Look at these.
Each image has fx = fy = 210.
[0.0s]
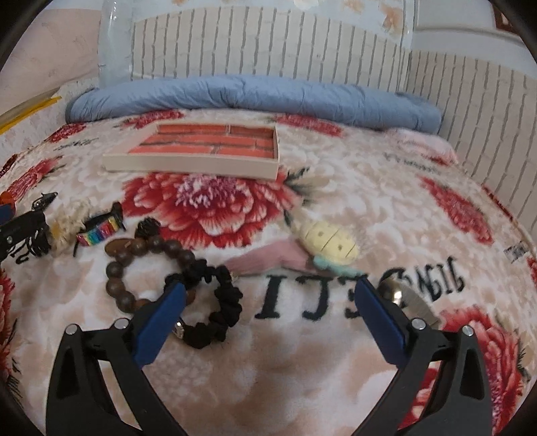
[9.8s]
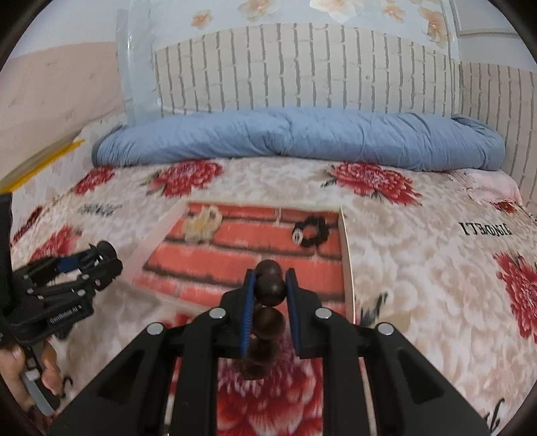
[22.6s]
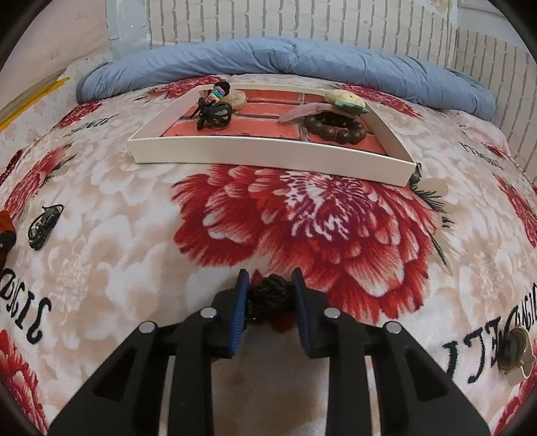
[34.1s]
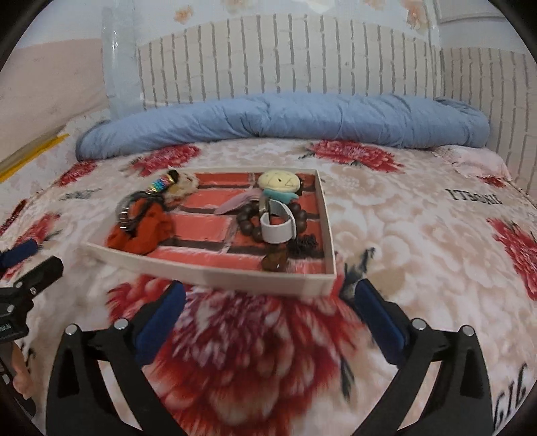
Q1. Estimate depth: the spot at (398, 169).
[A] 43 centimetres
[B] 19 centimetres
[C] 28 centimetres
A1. A

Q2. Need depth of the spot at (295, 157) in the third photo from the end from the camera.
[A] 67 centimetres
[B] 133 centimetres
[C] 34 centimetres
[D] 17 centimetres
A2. A

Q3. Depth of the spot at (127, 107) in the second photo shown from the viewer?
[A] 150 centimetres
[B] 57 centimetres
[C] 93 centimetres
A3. C

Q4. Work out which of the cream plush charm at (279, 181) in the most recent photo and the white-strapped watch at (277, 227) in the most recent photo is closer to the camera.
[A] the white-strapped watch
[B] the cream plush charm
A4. A

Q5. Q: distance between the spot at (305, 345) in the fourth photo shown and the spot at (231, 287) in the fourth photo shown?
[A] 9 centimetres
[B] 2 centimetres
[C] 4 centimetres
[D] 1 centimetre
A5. A

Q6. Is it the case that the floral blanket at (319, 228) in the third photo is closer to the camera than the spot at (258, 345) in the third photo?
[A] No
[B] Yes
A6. A

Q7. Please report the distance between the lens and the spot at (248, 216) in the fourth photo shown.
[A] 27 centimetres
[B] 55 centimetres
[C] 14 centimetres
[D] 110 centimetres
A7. A

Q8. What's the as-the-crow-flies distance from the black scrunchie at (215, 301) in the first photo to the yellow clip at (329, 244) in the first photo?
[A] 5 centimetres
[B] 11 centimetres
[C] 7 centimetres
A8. B

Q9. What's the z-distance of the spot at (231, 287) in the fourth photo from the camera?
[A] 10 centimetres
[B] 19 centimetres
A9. B

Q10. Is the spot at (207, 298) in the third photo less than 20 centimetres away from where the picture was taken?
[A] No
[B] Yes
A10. B

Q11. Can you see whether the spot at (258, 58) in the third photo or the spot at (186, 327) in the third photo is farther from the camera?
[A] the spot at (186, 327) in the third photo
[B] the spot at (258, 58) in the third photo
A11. B

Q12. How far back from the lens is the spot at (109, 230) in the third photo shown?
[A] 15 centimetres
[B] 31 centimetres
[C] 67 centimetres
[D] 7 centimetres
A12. A

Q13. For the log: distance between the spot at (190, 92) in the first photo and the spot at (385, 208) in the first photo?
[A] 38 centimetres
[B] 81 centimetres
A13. B

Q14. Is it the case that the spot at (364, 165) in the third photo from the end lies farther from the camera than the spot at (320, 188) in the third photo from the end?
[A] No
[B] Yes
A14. B

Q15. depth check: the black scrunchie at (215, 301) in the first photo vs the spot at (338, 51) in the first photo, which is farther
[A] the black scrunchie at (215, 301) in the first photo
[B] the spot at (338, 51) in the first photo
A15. B

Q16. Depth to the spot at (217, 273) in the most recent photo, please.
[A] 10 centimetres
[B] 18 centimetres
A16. B

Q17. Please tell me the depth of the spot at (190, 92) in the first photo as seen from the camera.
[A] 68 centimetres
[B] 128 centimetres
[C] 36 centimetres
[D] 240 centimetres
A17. A

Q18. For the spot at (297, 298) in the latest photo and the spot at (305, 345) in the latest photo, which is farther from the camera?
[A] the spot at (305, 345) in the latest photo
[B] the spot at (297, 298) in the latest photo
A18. B

